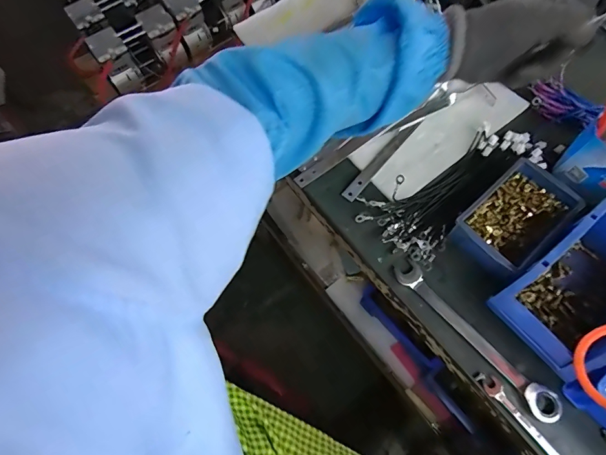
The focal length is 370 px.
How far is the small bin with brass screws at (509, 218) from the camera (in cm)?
47.1
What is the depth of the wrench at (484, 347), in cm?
43.6
